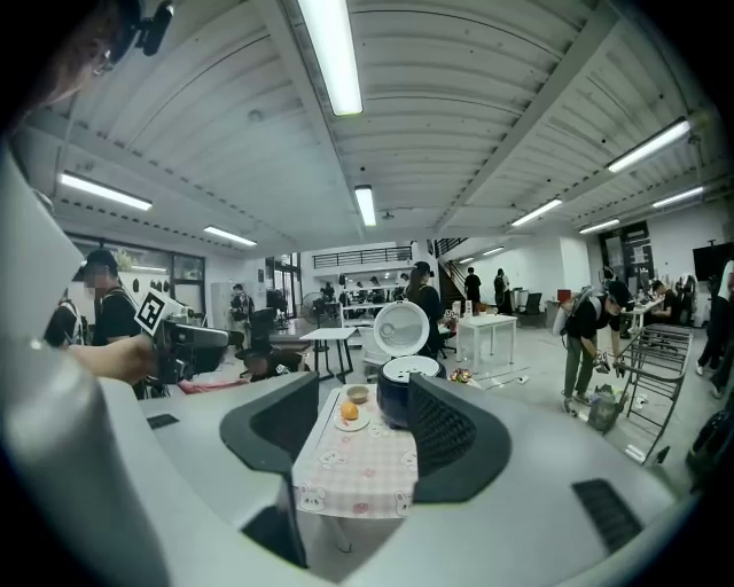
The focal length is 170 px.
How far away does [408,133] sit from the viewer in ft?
4.581

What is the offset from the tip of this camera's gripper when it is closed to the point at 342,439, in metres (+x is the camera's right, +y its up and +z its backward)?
(-0.080, -0.489, -0.410)

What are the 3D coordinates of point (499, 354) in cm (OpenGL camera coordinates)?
(243.0, -115.9, -260.6)

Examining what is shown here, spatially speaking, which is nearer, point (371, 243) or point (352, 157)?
point (352, 157)

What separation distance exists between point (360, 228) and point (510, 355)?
3.683 meters

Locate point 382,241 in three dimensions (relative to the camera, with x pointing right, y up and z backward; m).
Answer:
(0.415, 1.287, -4.334)

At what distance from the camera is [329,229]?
396.7cm

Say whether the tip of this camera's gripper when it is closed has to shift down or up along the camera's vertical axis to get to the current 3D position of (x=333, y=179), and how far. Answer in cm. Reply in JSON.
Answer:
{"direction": "up", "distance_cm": 159.1}

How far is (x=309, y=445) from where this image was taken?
47.9 cm

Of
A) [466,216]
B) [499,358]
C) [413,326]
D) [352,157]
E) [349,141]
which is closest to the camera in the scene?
[413,326]

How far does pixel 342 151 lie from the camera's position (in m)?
1.622

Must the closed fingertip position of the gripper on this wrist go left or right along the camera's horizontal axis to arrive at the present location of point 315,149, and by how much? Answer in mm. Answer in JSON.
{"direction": "left", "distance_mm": 535}

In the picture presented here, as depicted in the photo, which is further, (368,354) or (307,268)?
(307,268)

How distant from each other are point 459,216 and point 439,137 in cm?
241.7

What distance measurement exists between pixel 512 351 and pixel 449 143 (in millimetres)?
3090

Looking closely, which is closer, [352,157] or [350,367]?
[352,157]

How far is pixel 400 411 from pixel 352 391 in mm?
350

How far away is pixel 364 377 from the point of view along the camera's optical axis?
8.180 ft

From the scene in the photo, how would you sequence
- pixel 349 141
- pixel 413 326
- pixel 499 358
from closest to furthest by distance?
1. pixel 413 326
2. pixel 349 141
3. pixel 499 358

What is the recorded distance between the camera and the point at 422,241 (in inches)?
167.80

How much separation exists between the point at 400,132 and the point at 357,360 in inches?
138.05

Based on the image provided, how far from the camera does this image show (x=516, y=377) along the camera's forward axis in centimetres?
180.8

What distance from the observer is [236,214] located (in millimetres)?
2485

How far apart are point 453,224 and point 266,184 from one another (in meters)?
4.074

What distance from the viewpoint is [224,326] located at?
3411 millimetres

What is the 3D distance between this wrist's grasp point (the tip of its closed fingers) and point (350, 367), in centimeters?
286.6

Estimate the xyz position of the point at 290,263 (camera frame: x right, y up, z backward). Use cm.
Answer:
(-221.5, 83.3, -481.6)
